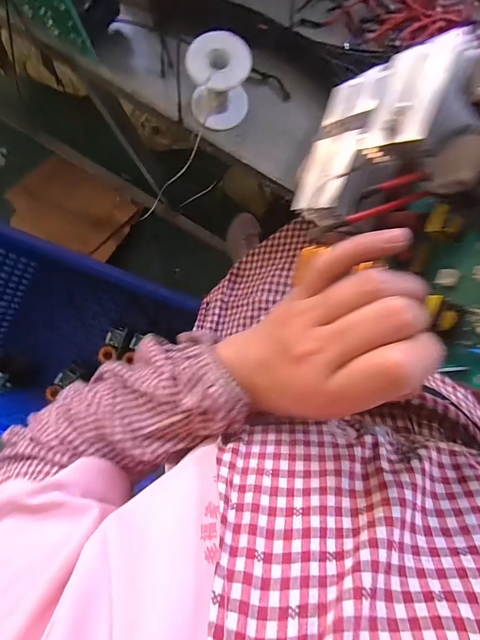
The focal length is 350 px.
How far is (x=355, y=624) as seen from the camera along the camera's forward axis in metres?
0.140

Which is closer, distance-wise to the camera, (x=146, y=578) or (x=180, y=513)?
(x=146, y=578)

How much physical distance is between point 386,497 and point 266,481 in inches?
2.49

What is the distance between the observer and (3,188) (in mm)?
1121

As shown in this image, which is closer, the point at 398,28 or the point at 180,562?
the point at 180,562

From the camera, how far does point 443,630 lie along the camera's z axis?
0.141m

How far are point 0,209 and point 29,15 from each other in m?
0.939

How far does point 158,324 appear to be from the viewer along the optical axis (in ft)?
3.509

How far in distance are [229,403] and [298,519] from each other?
0.229ft

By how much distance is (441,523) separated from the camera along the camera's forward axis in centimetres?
18.2

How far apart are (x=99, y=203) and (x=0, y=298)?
39.4cm

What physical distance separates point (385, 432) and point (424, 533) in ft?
0.225

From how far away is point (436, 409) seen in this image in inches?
11.09

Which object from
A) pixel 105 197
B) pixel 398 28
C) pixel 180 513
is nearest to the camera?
pixel 180 513

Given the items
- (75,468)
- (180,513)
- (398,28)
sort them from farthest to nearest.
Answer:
(398,28)
(75,468)
(180,513)

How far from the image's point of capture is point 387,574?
158mm

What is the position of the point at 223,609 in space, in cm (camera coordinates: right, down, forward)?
(-0.7, 12.2, 14.5)

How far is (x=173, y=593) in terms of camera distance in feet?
0.510

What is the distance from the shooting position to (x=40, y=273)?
3.438 feet

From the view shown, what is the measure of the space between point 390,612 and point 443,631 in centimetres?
2.0

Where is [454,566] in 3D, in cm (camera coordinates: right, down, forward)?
(10.1, 11.6, 16.2)

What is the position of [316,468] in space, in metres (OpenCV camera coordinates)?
(0.044, 0.086, 0.200)
